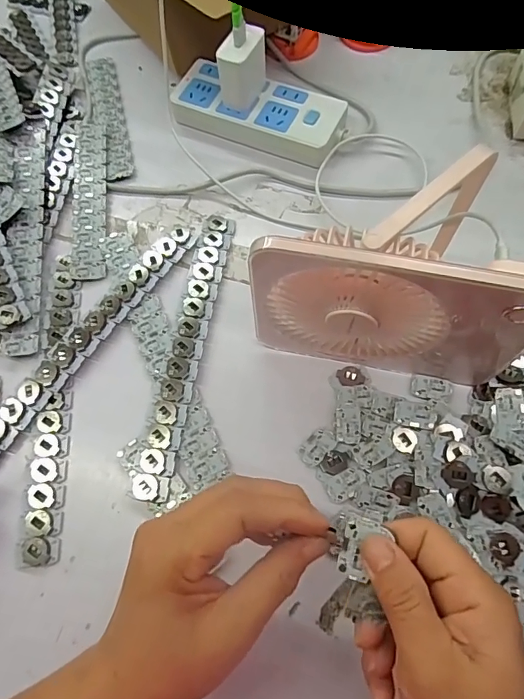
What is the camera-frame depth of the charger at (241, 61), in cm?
41.9
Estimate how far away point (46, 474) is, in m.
0.33
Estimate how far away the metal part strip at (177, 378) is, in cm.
36.2
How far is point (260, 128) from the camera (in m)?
0.43
